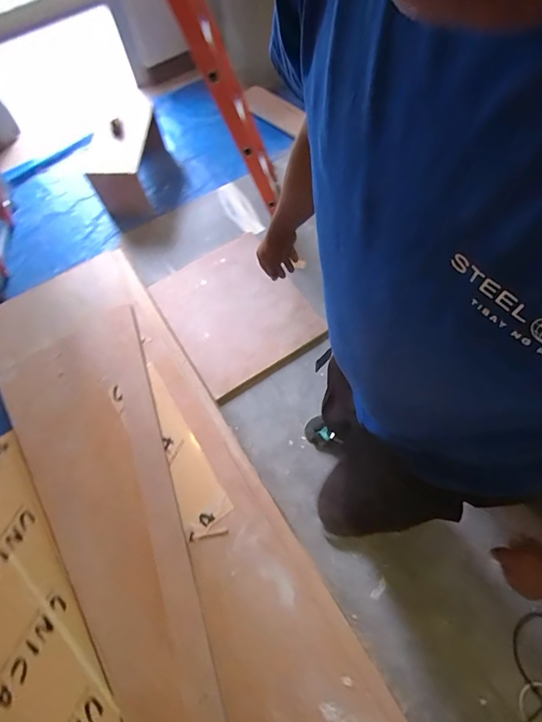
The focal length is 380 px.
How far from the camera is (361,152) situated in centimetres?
23.0

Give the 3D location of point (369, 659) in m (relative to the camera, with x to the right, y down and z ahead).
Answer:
(0.283, 0.861, 1.099)

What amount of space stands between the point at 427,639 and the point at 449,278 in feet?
4.362

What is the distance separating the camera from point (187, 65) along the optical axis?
2042mm

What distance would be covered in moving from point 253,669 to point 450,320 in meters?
1.237

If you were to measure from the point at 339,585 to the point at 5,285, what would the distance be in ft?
5.723

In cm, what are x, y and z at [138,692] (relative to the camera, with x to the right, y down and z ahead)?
(-37.3, 93.8, 107.7)

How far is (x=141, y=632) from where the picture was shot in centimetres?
114.0

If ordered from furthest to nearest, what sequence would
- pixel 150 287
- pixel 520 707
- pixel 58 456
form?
pixel 150 287 > pixel 58 456 > pixel 520 707

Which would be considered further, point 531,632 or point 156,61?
point 156,61

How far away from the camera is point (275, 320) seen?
5.171 ft

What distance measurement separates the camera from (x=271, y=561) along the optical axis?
1203 mm

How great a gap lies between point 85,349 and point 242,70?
147.4 centimetres

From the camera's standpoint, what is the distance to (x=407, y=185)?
0.672 feet

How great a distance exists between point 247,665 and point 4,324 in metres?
1.461

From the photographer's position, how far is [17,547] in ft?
4.106

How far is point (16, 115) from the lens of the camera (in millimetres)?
1832

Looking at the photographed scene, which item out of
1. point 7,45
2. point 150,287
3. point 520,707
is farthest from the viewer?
point 7,45

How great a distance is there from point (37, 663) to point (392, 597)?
109.0 centimetres

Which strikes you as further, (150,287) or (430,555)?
(150,287)

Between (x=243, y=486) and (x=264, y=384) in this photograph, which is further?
(x=264, y=384)

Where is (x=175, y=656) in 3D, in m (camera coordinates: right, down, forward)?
(-0.276, 0.857, 1.105)

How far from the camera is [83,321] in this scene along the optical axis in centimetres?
149.8
